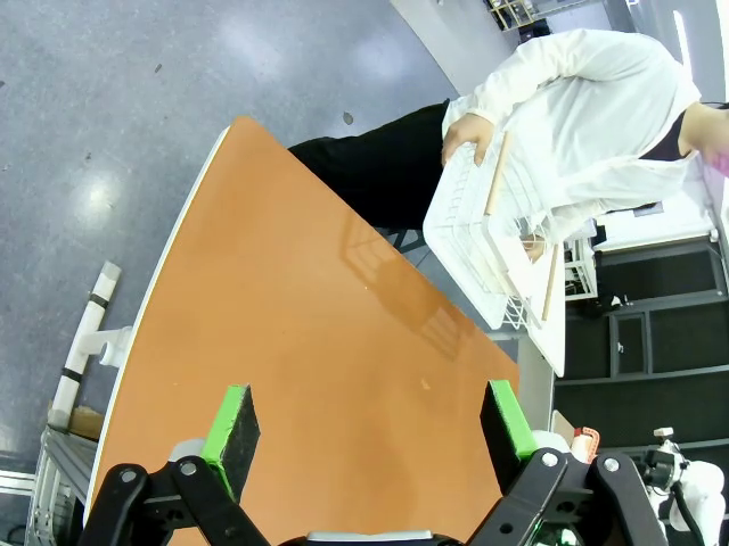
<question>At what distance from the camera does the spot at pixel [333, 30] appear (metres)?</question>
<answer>1.91 metres</answer>
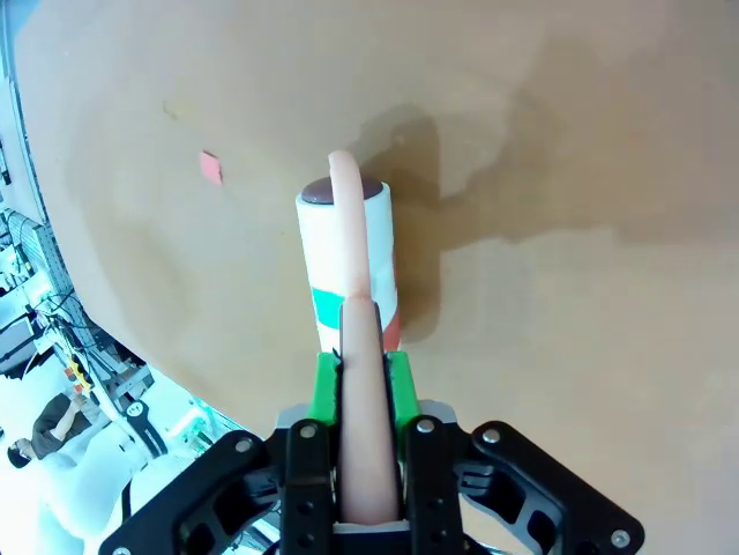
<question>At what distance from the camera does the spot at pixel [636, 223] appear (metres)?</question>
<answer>0.15 metres</answer>
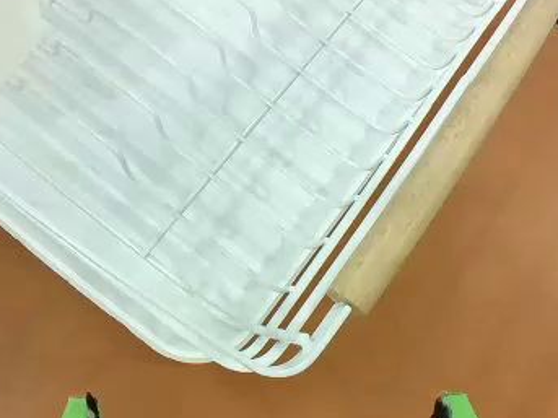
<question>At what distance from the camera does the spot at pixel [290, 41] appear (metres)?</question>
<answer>0.32 metres</answer>
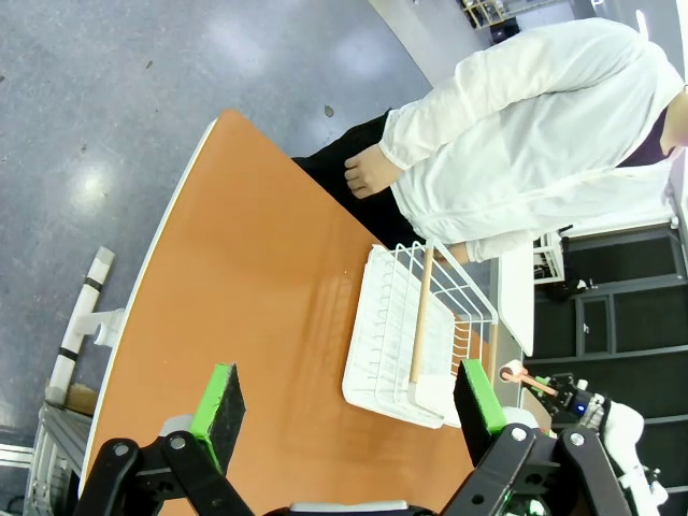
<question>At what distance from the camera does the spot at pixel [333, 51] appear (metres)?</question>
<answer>2.04 metres</answer>
